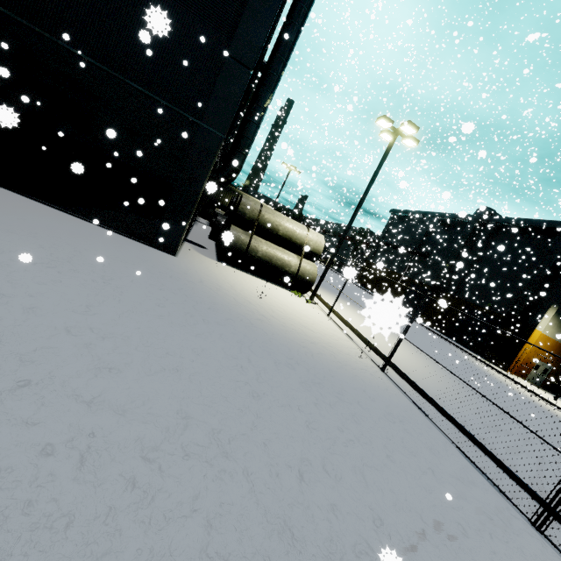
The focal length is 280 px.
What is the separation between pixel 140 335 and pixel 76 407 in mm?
1994

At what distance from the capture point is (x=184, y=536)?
2518 mm

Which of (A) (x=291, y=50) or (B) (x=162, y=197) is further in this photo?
(A) (x=291, y=50)

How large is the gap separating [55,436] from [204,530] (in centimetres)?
173

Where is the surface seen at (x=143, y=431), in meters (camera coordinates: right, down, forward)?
(-1.62, 1.79, 3.32)

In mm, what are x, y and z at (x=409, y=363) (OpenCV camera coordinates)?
(5639, 3613, 12234)

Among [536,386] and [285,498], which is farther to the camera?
[536,386]

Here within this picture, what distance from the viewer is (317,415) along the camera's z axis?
534cm

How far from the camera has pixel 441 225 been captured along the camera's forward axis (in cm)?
4250

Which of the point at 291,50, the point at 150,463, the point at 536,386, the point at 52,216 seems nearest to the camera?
the point at 150,463

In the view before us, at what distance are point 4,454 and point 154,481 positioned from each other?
1.31 meters

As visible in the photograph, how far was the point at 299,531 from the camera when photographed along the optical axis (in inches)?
120

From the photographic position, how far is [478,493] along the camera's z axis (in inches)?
212

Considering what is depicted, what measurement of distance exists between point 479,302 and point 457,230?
11.8 metres

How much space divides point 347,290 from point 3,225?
31.6 metres

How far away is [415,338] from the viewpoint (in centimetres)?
2239

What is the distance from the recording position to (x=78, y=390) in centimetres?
342

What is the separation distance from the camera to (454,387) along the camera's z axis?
1183 cm

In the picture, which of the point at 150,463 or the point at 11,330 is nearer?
the point at 150,463

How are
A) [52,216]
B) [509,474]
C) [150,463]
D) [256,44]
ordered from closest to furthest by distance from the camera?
1. [150,463]
2. [509,474]
3. [52,216]
4. [256,44]

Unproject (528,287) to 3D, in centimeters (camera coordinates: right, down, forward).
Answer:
(2403, 72, 2722)

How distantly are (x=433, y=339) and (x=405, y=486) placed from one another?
1040 inches

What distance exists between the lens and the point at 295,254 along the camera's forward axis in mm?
16469
